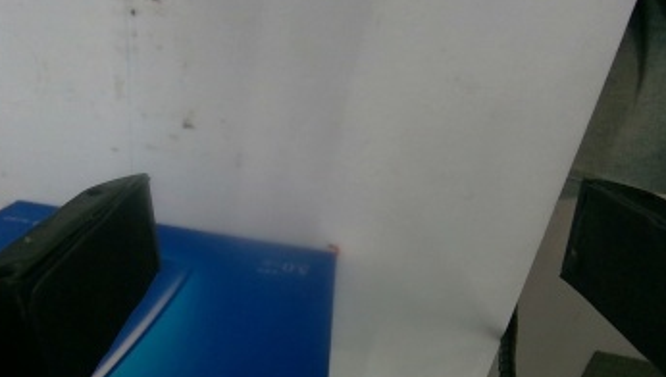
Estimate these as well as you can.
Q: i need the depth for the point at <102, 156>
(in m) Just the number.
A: 0.289
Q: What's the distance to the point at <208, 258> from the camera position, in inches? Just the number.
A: 11.1
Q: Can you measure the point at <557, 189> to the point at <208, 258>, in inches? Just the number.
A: 9.6
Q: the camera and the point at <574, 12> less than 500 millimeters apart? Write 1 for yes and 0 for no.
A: 1
